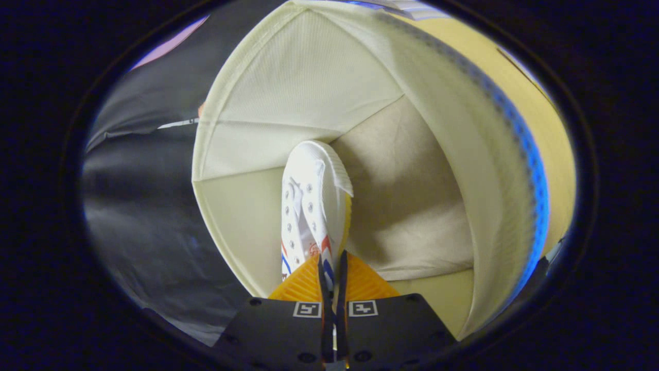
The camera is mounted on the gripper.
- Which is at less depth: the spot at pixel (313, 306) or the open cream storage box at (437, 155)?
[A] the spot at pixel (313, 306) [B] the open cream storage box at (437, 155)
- [A]
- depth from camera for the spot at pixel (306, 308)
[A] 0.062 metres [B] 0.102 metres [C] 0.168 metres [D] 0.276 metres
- [A]
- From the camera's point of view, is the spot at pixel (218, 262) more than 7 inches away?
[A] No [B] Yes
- [B]
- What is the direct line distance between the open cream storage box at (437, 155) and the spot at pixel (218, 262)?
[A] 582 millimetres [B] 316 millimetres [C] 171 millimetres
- [A]
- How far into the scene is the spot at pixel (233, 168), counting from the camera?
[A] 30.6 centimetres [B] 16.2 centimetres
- [B]
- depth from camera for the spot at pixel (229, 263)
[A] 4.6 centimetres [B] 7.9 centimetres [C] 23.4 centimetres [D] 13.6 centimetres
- [D]
